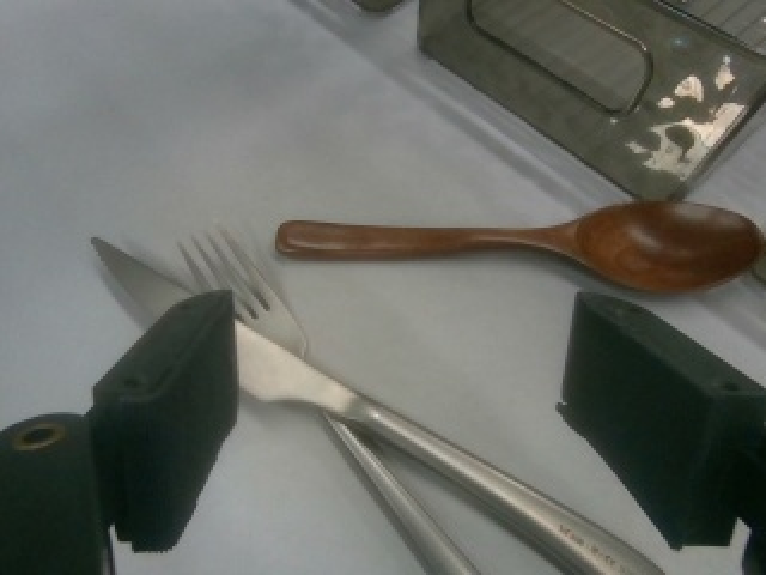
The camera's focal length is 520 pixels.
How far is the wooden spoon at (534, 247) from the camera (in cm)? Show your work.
Actual span ≈ 18.1 cm
Endpoints: (276, 247), (762, 247)
Span in the image = 762 - 276 = 486 px
Depth = focal length * actual span / span in the image = 520 * 18.1 / 486 = 19.4 cm
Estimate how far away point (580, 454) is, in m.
0.175
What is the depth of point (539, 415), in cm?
18.1
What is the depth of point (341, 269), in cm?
21.2
